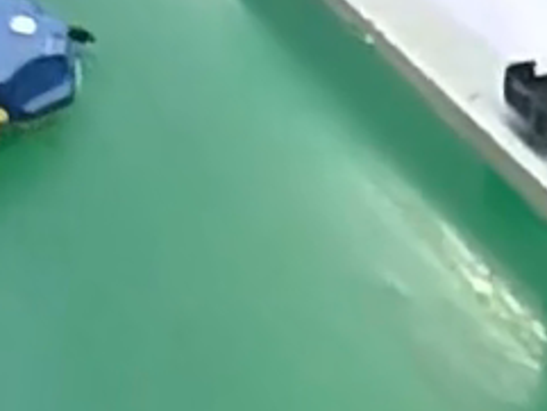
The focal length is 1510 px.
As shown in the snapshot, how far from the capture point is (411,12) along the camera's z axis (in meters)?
0.84

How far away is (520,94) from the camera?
67.9 centimetres

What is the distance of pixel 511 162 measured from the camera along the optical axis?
0.69 metres

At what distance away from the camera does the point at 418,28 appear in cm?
84.3
